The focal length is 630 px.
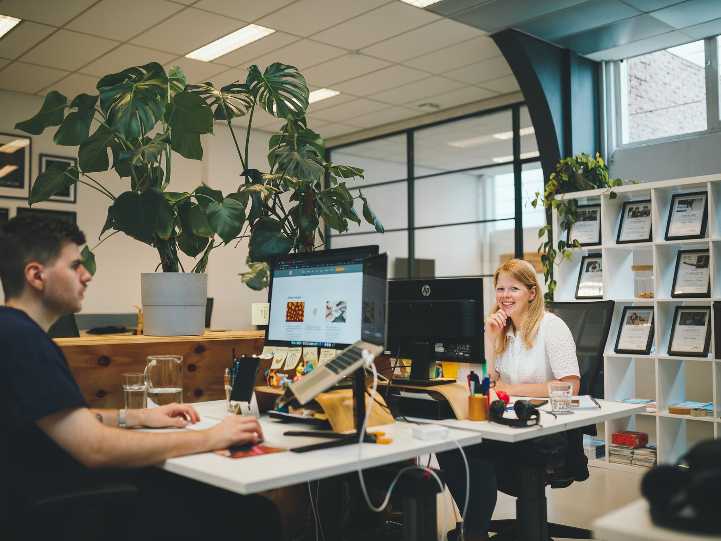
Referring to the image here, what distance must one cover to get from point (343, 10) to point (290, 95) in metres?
1.97

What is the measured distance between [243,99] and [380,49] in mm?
2725

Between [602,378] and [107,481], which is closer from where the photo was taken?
[107,481]

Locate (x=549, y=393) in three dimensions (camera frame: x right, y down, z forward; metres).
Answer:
(0.61, 0.40, 2.01)

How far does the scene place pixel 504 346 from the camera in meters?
2.69

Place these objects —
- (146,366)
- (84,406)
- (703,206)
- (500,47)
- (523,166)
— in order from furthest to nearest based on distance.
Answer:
(523,166) → (500,47) → (703,206) → (146,366) → (84,406)

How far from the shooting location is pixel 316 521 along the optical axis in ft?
7.98

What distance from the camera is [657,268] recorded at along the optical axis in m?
4.13

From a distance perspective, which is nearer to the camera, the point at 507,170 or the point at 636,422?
the point at 636,422

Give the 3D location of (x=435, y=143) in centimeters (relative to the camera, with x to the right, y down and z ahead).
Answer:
(84, -143, 703)

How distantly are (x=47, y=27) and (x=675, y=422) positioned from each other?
205 inches

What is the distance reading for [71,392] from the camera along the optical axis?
1.32 metres

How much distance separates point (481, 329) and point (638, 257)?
3.50m

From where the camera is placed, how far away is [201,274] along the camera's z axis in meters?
2.43

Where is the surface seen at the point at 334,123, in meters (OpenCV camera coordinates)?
(-0.31, -1.72, 7.34)

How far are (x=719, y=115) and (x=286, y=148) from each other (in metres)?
3.76

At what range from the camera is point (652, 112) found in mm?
5223

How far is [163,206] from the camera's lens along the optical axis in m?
2.24

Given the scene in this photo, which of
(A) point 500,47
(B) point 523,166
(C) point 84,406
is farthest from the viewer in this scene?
(B) point 523,166

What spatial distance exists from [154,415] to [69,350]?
19.8 inches

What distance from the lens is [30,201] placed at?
8.00ft

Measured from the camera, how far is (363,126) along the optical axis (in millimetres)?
7480

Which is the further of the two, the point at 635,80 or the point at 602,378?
the point at 635,80
